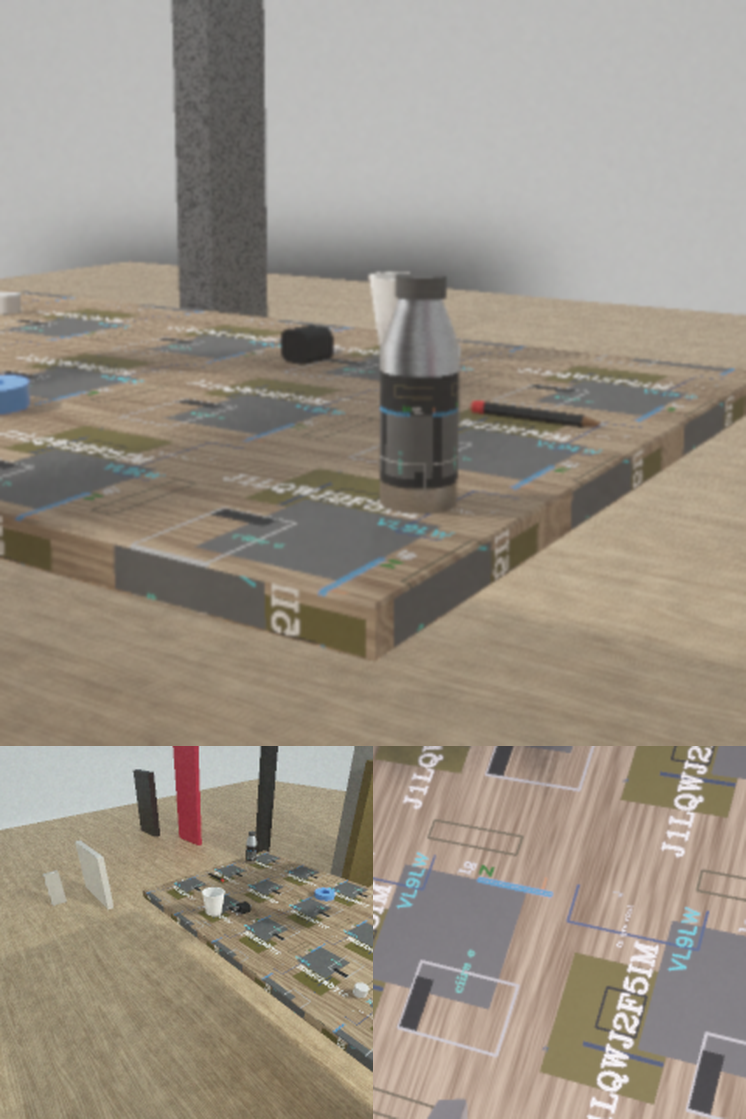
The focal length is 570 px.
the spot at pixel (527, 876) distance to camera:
43.6 cm.
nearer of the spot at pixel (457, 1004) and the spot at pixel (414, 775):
The spot at pixel (457, 1004).
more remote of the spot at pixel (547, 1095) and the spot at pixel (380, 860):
The spot at pixel (380, 860).
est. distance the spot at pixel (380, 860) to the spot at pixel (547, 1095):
23.1 cm.
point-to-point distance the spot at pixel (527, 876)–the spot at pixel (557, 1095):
16.5 cm.
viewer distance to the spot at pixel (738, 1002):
37.8 cm.
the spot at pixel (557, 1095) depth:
37.6 cm.
